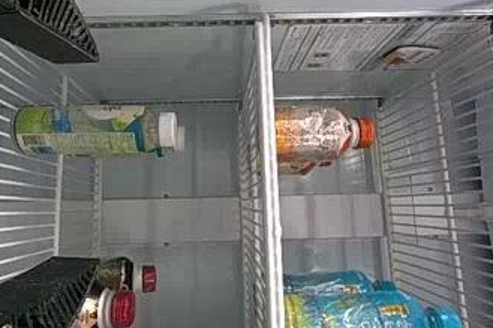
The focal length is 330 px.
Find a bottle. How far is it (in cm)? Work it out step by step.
Location: (93, 131)
Opposite edges: (98, 105), (98, 156)
Size in the image = 156 - 105 = 51 px
Physical size ≈ 5.8 cm
Depth = focal length × physical size / size in the image = 330 × 5.8 / 51 = 37.5 cm
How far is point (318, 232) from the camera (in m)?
0.621
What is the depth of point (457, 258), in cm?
44.9
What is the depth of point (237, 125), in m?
0.675
